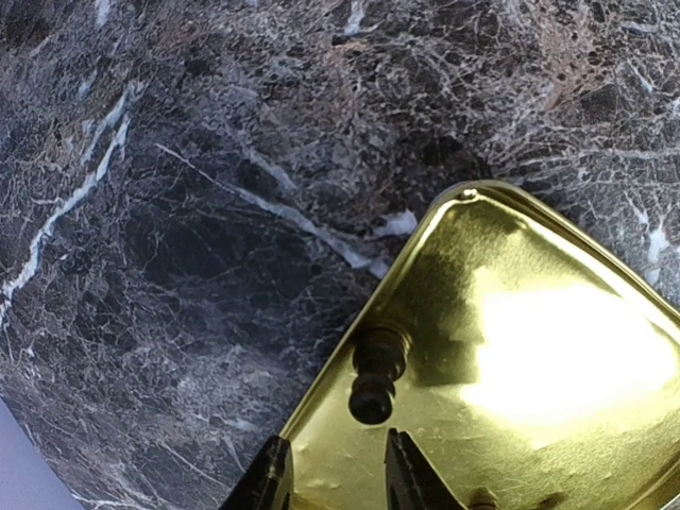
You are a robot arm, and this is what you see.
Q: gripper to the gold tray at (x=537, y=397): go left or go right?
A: Right
